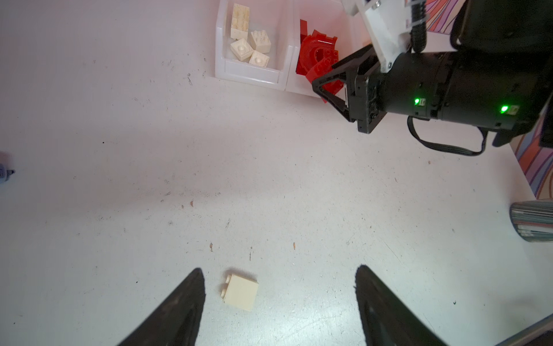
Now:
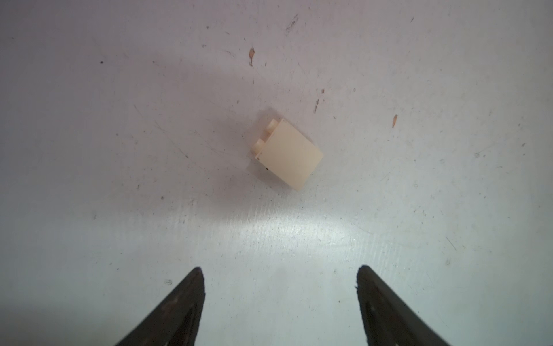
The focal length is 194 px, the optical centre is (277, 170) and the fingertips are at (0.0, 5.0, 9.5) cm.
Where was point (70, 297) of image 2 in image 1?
out of view
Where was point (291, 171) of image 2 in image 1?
[243, 301]
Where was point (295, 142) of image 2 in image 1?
[242, 284]
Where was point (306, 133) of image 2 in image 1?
[248, 272]
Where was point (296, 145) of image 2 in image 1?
[242, 286]
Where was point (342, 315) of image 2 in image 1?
out of view
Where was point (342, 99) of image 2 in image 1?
[262, 247]
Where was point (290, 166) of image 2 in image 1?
[242, 298]
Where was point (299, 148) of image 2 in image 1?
[245, 287]
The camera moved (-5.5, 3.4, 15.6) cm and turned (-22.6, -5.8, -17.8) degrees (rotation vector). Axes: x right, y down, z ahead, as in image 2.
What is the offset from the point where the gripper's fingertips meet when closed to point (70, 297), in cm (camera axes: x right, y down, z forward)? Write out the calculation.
Same point in image 1: out of view, so can't triangulate
Depth ~ 13.4 cm
Right of the camera ~ -14.4 cm
Down from the camera ~ 8.2 cm
From the fingertips = (right, down, depth) - fingertips = (-14.4, 8.2, 13.4) - (0.0, 5.0, 9.5) = (-14.4, 3.2, 3.9) cm
Between the fingers? no
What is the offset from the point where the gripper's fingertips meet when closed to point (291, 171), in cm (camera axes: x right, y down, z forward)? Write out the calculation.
Same point in image 1: (243, 301)
Lens distortion: small
Without the rotation = (243, 301) rotated by (22.6, 5.8, 17.8) degrees = (245, 198)
Shift in x = 245 - 291 = -46 px
Pixels from centre = 245 - 277 = -32 px
Depth = (focal length * move right - pixels from centre * move ahead) / shift = (194 * (-5.5) - (-32) * 15.6) / (-46) = (-1067 - (-499.2)) / (-46) = -567.8 / (-46) = 12.3 cm
Right of the camera = (x - centre x) * depth / focal length = (291 - 277) * 12.3 / 194 = 0.9 cm
Down from the camera = (y - centre y) * depth / focal length = (171 - 170) * 12.3 / 194 = 0.1 cm
From the fingertips = (right, down, depth) - fingertips = (0.9, 0.1, 12.3) - (0.0, 5.0, 9.5) = (0.9, -4.9, 2.8) cm
Between the fingers? no
